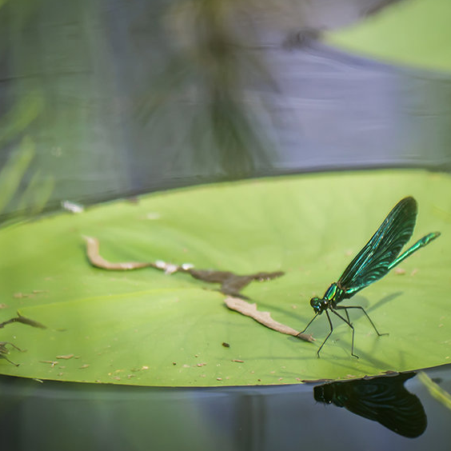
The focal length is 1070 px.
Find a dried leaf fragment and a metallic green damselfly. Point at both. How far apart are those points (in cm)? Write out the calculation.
Dried leaf fragment: pixel (262, 317), depth ≈ 33.9 cm
Metallic green damselfly: pixel (371, 265), depth ≈ 32.9 cm
Difference across the image ≈ 3.8 cm
Depth difference = 33.9 - 32.9 = 1.0 cm
Straight-line distance = sqrt(difference across the image^2 + depth difference^2) = sqrt(3.8^2 + 1.0^2) = 3.9 cm
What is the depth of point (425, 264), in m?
0.373
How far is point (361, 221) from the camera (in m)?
0.417
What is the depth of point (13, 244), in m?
0.410
